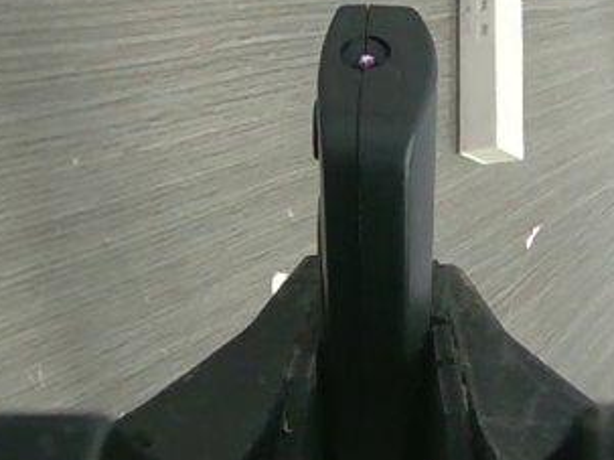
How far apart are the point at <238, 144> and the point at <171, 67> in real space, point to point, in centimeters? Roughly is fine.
About 4 cm
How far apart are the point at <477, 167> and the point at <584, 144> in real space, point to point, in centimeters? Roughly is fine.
About 17 cm
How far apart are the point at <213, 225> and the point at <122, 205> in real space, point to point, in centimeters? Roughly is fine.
About 4 cm
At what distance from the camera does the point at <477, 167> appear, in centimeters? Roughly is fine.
About 47 cm
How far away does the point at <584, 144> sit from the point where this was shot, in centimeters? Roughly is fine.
About 60 cm
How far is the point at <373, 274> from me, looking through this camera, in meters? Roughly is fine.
About 0.09 m
